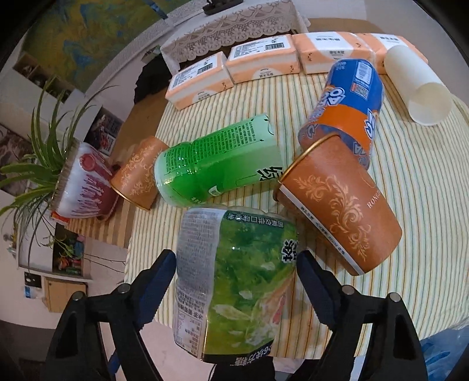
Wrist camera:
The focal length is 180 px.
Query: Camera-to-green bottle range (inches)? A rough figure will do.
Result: Approximately 5 inches
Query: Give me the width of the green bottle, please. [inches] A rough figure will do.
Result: Approximately 2 inches
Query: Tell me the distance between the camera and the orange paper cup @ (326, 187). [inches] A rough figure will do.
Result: Approximately 4 inches
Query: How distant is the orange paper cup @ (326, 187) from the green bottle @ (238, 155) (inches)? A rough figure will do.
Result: Approximately 3 inches
